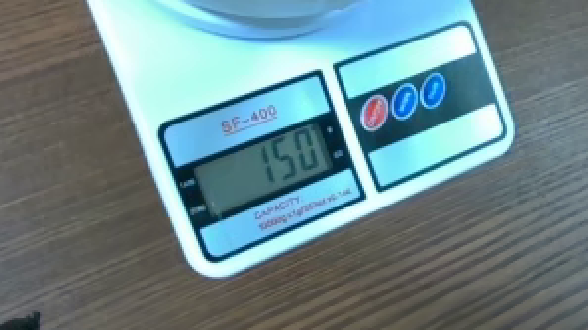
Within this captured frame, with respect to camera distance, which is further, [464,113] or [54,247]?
[464,113]

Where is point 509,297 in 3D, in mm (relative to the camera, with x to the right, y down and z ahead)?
(98, 60, 285)

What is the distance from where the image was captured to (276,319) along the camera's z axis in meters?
0.264

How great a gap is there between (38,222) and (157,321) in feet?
0.188

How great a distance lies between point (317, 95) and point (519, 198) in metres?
0.111

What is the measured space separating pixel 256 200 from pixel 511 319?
0.129m

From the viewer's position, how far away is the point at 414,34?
26.9 cm

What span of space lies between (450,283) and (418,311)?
19 mm

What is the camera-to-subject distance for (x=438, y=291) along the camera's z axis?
0.914 feet

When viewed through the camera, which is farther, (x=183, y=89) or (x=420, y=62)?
(x=420, y=62)

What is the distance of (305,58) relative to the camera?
0.843ft

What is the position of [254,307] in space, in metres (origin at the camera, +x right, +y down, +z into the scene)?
(-0.015, 0.056, 0.262)

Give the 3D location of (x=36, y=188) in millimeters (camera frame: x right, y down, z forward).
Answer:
(-95, 9, 252)

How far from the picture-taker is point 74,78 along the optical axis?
259 millimetres

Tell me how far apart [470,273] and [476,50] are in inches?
3.92

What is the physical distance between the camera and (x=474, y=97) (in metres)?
0.275

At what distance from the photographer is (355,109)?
26.2 cm

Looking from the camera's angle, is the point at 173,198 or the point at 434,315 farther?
the point at 434,315

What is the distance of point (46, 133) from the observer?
0.255 meters

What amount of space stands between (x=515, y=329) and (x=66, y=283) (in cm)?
18.9

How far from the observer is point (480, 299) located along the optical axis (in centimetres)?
28.2
